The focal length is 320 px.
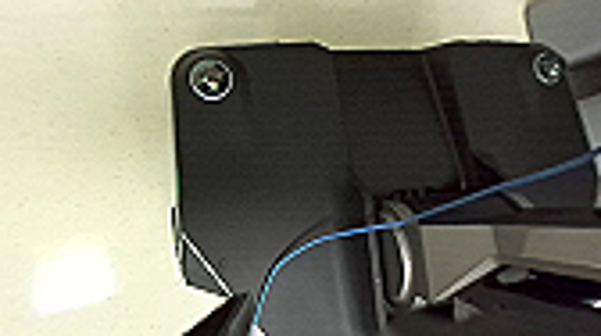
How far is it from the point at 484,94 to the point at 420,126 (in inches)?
4.41

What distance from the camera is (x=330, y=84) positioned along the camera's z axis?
1.491 feet

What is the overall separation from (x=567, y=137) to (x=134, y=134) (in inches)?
31.00

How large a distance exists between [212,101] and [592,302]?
0.409 meters

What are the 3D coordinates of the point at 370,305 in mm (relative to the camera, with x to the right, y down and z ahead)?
(83, 164, 387)

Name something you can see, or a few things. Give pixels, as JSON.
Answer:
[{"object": "thin blue cable", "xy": [431, 212]}]

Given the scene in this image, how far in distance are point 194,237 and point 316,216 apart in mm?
150

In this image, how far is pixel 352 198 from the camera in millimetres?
417

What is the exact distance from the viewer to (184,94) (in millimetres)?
415

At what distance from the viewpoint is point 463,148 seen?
0.489m

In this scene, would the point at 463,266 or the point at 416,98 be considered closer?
the point at 463,266

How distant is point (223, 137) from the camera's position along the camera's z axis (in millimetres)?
418

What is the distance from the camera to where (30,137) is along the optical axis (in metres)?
0.633

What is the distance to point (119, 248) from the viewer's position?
63.9 centimetres

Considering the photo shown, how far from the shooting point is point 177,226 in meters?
0.405

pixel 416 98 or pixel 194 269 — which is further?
pixel 416 98

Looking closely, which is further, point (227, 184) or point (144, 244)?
point (144, 244)

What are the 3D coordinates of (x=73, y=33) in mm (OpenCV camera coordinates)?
(-465, -276, 665)
